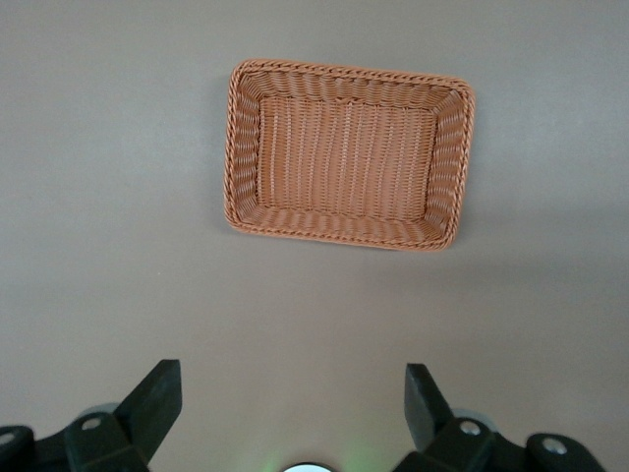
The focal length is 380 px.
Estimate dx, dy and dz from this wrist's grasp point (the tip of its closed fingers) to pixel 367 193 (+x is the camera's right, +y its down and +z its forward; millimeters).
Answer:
(89, -137, 443)

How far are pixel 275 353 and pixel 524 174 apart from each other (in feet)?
1.651

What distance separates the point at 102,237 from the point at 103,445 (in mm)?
621

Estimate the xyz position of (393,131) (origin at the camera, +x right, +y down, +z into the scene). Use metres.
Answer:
(0.117, -0.168, 0.588)

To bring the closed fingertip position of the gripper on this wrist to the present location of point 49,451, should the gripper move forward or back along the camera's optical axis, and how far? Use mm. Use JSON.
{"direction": "back", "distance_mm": 62}

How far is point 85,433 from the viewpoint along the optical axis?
10.3 cm

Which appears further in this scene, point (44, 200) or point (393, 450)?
point (393, 450)

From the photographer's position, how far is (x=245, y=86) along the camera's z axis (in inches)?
21.53

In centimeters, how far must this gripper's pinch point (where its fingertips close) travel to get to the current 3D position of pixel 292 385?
54.5

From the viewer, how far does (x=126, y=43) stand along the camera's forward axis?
1.902 feet

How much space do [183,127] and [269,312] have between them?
0.332 meters

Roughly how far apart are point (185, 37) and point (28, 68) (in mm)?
253

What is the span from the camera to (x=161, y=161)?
0.611 m

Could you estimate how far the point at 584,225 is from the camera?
606 mm

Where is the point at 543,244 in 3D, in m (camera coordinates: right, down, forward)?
(0.365, 0.007, 0.613)

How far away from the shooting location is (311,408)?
0.678 metres

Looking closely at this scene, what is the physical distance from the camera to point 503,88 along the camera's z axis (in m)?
0.573

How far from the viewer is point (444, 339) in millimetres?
647

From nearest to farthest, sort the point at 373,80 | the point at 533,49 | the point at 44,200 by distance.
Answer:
the point at 373,80
the point at 533,49
the point at 44,200

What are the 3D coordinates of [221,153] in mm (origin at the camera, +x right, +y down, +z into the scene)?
(-153, -137, 605)

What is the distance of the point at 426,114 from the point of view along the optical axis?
0.579 m

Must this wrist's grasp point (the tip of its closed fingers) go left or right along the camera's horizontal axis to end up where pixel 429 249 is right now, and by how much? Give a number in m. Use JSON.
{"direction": "right", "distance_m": 0.175}

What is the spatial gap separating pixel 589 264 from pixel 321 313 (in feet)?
1.461

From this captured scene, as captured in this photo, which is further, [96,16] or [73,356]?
[73,356]

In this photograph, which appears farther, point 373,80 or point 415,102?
point 415,102

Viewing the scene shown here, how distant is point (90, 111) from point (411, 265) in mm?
571

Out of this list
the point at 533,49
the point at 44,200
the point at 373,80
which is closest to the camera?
the point at 373,80
